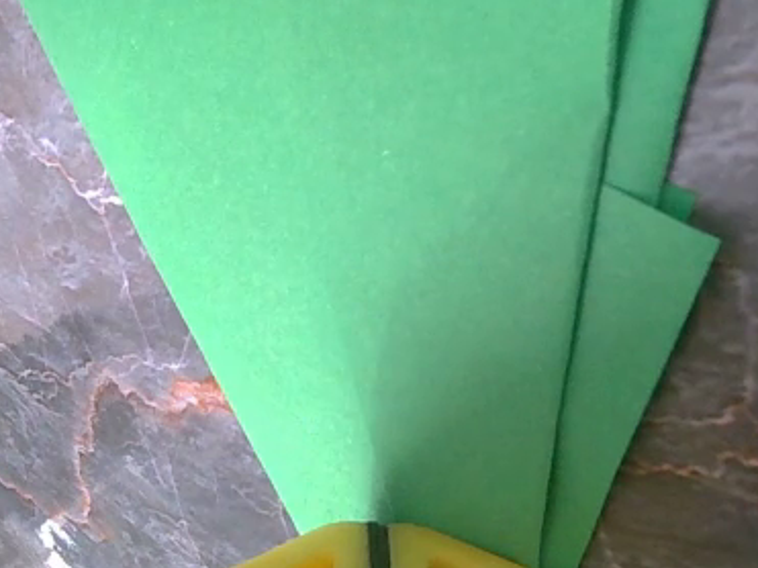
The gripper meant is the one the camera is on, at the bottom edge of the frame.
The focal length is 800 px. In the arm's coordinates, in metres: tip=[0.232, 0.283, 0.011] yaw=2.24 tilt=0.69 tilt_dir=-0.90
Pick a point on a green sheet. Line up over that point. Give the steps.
Green sheet: at (327, 33)
Where the gripper would land: (399, 560)
Gap right in the image ≈ -0.006 m
Gap up in the image ≈ 0.060 m
Image right, in the arm's axes = (cos(yaw), sin(yaw)) = (cos(2.24), sin(2.24)) = (-0.620, 0.784)
Image up, in the arm's axes = (-sin(yaw), cos(yaw)) = (-0.784, -0.620)
Move = gap right * image right + gap up * image up = -0.006 * (-0.620, 0.784) + 0.060 * (-0.784, -0.620) = (-0.043, -0.042) m
Target = tip + move = (0.232, 0.283) + (-0.043, -0.042) = (0.189, 0.241) m
Distance to move = sqrt((-0.043)^2 + (-0.042)^2) = 0.060 m
Lined up to begin with (within 0.02 m)? 0.060 >= 0.02, so no
